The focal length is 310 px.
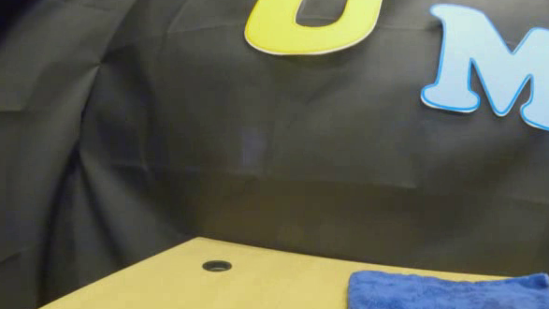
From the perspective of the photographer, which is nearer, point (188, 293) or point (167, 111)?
point (188, 293)

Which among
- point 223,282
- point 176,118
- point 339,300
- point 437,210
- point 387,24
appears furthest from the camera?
point 176,118

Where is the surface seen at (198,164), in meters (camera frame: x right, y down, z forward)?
(-0.188, 0.018, 0.728)

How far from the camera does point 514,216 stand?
50.0 cm

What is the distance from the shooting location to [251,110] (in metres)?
0.70

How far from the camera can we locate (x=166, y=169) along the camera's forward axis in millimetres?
746

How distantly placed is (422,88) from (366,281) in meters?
0.47

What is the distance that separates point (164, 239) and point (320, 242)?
434 mm

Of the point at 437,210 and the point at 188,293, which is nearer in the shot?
the point at 188,293

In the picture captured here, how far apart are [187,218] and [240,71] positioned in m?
0.42

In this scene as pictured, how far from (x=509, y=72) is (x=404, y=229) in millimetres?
497

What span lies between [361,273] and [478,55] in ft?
1.99

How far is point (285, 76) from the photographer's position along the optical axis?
2.230 ft

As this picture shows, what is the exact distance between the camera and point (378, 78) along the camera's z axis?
24.77 inches

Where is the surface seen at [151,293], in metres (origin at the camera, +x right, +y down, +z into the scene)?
(-0.220, 0.224, 0.416)

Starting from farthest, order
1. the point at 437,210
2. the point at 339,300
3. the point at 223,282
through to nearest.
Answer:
the point at 437,210 → the point at 223,282 → the point at 339,300

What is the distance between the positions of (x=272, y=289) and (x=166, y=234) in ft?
1.41

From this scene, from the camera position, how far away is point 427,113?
1.927 feet

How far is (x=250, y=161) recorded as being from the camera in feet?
2.30

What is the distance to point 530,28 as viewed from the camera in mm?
511

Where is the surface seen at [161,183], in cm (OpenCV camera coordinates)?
(-30.2, 6.3, 75.3)

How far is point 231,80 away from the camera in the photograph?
698 mm

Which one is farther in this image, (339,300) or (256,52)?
(256,52)
